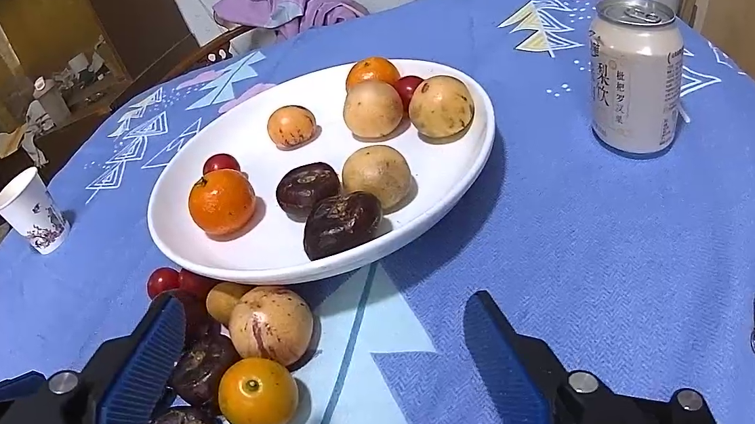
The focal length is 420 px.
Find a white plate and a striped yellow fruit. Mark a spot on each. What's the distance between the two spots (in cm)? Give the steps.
White plate: pixel (181, 240), depth ≈ 26.9 cm
Striped yellow fruit: pixel (271, 323), depth ≈ 19.3 cm
Difference across the image ≈ 7.7 cm
Depth difference = 26.9 − 19.3 = 7.6 cm
Total distance = √(difference across the image² + depth difference²) = √(7.7² + 7.6²) = 10.8 cm
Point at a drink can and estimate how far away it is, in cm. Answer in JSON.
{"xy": [637, 78], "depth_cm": 18.4}
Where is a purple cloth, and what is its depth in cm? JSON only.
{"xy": [283, 0], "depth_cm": 108.4}
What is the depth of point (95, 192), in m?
0.48
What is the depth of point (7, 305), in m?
0.35
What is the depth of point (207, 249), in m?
0.27
